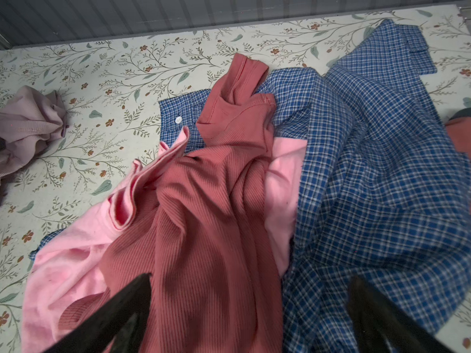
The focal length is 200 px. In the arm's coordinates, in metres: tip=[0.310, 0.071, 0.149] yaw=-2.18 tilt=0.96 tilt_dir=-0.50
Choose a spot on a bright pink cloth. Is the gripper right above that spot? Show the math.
Bright pink cloth: at (280, 210)
Going straight down, the gripper lands at: (257, 285)
Error right in the image ≈ 0.019 m
Error up in the image ≈ 0.050 m
Image right, in the arm's axes = (cos(yaw), sin(yaw)) = (cos(-2.18), sin(-2.18)) = (-0.572, -0.820)
Image up, in the arm's axes = (-sin(yaw), cos(yaw)) = (0.820, -0.572)
Move = error right * image right + error up * image up = 0.019 * (-0.572, -0.820) + 0.050 * (0.820, -0.572) = (0.030, -0.044) m
Goal = tip + move = (0.310, 0.071) + (0.030, -0.044) = (0.340, 0.027) m
Length of the move = sqrt(0.030^2 + (-0.044)^2) = 0.053 m
Lined up (within 0.02 m)? 0.053 >= 0.02, so no
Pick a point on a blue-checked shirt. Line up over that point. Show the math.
Blue-checked shirt: at (384, 223)
Going straight down, the gripper lands at: (257, 285)
Error right in the image ≈ 0.096 m
Error up in the image ≈ 0.038 m
Image right, in the arm's axes = (cos(yaw), sin(yaw)) = (cos(-2.18), sin(-2.18)) = (-0.572, -0.820)
Image up, in the arm's axes = (-sin(yaw), cos(yaw)) = (0.820, -0.572)
Move = error right * image right + error up * image up = 0.096 * (-0.572, -0.820) + 0.038 * (0.820, -0.572) = (-0.024, -0.100) m
Goal = tip + move = (0.310, 0.071) + (-0.024, -0.100) = (0.286, -0.029) m
Length of the move = sqrt((-0.024)^2 + (-0.100)^2) = 0.103 m
Already lined up (within 0.02 m)? 0.103 >= 0.02, so no
